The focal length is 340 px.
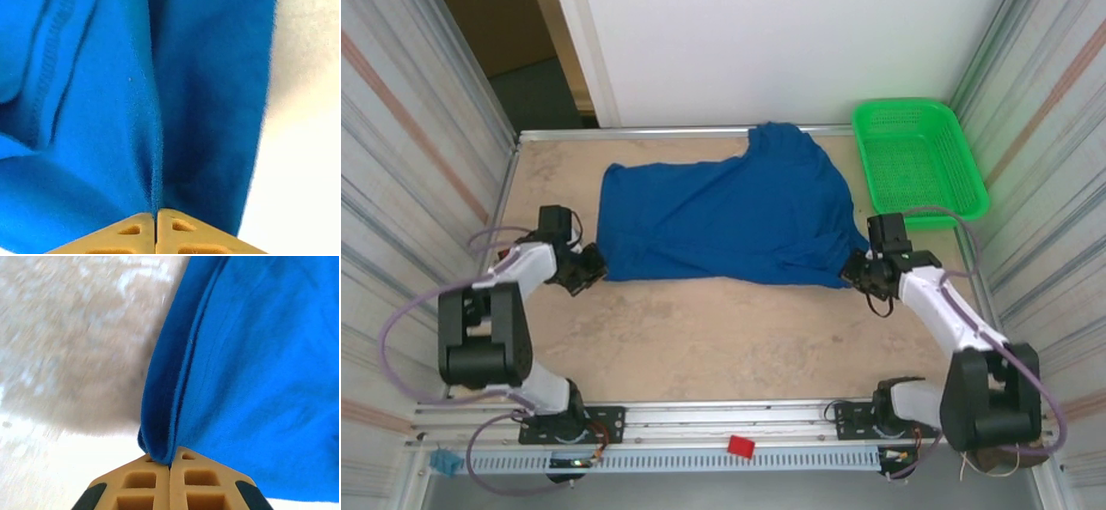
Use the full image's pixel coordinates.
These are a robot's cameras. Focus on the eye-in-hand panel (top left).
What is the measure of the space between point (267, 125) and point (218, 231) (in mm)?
76

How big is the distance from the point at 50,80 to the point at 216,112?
8.2cm

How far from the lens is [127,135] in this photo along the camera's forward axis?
0.501ft

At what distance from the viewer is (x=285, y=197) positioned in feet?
0.490

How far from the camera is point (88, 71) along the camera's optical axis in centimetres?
15.7

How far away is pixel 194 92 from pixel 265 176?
0.158 feet

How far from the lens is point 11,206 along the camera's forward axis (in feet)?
0.552

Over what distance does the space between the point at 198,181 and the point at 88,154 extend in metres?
0.055

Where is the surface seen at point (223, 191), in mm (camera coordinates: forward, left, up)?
(137, -21, -25)

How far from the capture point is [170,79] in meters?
0.145

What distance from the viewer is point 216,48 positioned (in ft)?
0.457

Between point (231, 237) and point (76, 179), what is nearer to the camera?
point (231, 237)

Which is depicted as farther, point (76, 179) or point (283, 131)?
point (76, 179)

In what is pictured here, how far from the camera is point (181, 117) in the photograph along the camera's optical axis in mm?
145

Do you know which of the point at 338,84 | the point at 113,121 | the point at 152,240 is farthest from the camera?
the point at 113,121

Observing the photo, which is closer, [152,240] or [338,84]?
[152,240]

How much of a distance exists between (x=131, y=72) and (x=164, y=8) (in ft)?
0.103

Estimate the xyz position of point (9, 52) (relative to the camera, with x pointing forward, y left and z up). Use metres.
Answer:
(0.167, 0.082, 0.038)

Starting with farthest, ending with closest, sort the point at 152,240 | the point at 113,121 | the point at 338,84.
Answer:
the point at 113,121
the point at 338,84
the point at 152,240

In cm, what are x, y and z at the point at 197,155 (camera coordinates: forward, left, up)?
(14.2, -1.1, -1.2)

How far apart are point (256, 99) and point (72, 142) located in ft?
0.290

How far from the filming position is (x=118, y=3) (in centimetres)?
14.6

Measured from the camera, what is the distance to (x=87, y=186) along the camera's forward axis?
0.539ft
